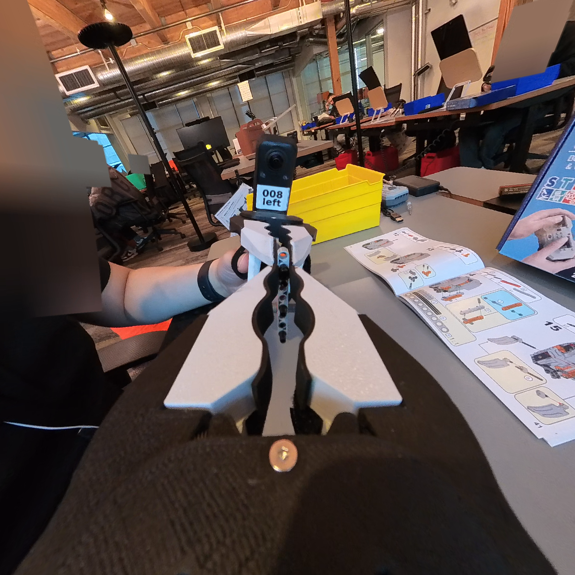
From where this photo was taken, how far away is the point at (x=199, y=199) in centimetres? A rough figure will do.
497 cm
Could you tell me how far apart the point at (x=21, y=418) and the point at (x=199, y=199) really are in centimetres? A rough figure will do.
538 cm
Tell me how far into the scene the point at (x=200, y=361) sits, measured from the camera. Answer in centimetres. A rough figure will do.
8 cm
Find the depth of the point at (x=11, y=341). Answer in centimetres. A rough figure will do.
22 cm
